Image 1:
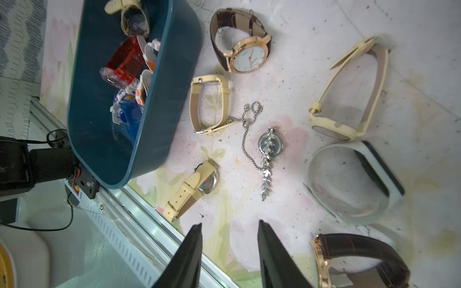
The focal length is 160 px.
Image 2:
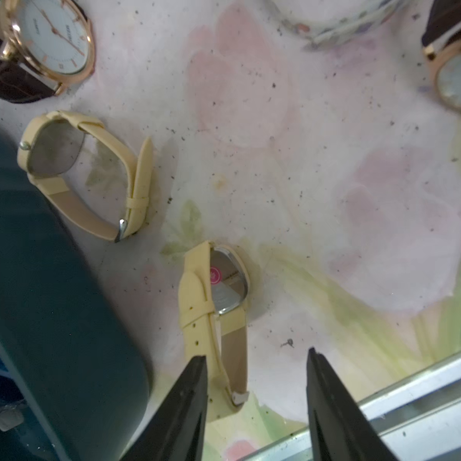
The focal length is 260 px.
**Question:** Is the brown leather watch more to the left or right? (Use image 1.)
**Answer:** Right.

